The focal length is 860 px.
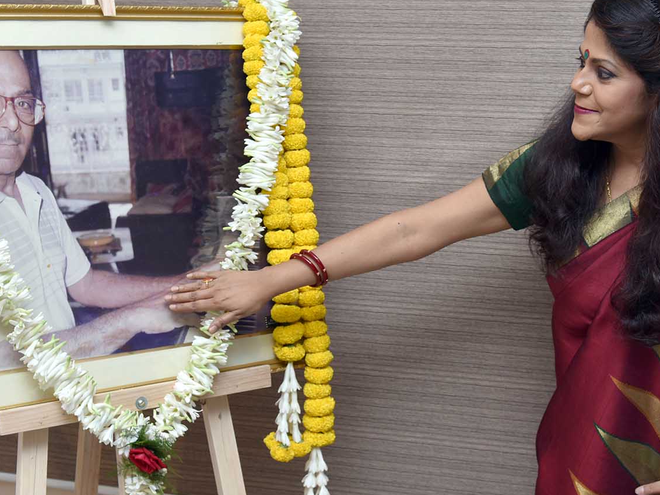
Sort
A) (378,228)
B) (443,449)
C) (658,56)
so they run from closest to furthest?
(658,56) < (378,228) < (443,449)

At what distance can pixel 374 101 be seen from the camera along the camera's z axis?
177cm

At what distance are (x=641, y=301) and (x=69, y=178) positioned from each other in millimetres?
902

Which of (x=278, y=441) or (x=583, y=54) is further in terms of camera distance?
(x=278, y=441)

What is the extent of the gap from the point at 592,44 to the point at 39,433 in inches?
41.1

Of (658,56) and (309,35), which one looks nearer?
(658,56)

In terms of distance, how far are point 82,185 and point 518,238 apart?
0.88 metres

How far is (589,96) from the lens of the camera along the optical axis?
1.30 metres

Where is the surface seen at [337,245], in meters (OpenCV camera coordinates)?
(0.01, 0.00, 1.51)

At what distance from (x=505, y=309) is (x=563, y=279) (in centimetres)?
36

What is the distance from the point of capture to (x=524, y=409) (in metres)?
1.81

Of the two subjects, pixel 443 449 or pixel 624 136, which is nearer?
pixel 624 136

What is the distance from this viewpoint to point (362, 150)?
1.79 meters

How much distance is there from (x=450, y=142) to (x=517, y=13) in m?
0.28

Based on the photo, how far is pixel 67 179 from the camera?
1.36 meters

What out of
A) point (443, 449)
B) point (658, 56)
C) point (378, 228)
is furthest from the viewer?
point (443, 449)

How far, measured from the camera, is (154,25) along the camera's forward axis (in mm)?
1404

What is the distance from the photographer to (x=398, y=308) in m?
1.84

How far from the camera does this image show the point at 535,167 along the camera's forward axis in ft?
4.77

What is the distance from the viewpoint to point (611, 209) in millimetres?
1388

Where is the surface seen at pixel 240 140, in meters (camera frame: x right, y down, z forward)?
(-0.16, -0.19, 1.50)

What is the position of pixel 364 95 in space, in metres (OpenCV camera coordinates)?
(0.07, -0.31, 1.77)

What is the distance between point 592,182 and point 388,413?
727 mm
